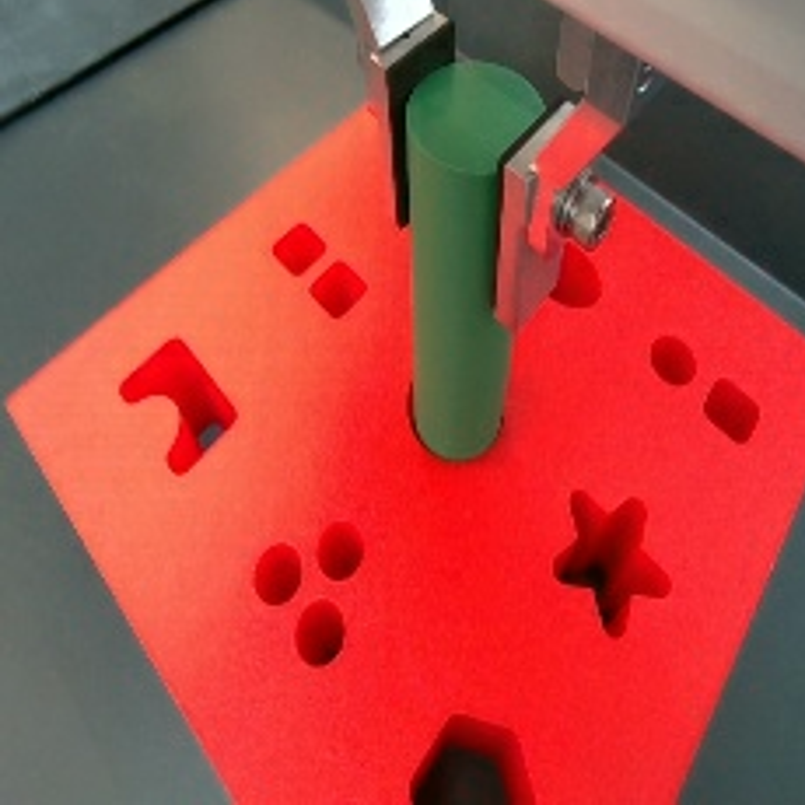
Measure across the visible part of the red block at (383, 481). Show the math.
Real span ~ 24.8 cm
Edge pixels: (69, 351), (745, 631)
Span in the image = sqrt((745 - 69)**2 + (631 - 351)**2) = 732 px
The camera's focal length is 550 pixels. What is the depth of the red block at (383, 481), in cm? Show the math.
Depth = focal length * real span / span in the image = 550 * 24.8 / 732 = 18.6 cm
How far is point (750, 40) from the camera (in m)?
0.066
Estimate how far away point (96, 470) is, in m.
0.185
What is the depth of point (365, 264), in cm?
23.0
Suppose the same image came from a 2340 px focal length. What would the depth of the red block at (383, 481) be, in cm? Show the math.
Depth = focal length * real span / span in the image = 2340 * 24.8 / 732 = 79.3 cm
